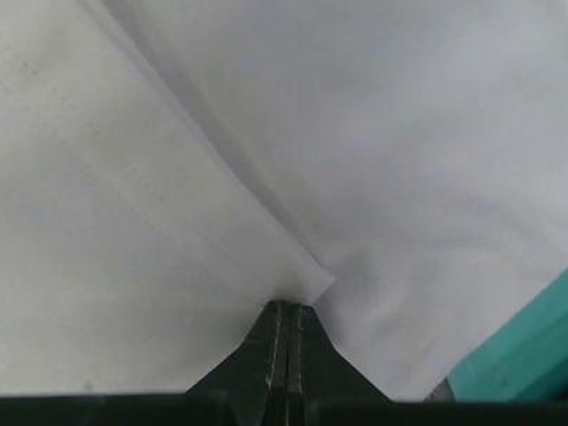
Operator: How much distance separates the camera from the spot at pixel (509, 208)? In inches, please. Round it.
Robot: Its depth is about 6in.
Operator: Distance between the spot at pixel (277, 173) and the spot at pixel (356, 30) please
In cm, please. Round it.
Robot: 4cm
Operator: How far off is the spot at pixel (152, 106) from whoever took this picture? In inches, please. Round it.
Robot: 5in, roughly.
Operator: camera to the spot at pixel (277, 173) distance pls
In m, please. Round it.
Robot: Estimated at 0.13m.
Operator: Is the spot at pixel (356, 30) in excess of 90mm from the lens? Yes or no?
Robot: yes
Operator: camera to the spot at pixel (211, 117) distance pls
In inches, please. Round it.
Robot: It's about 5in away.
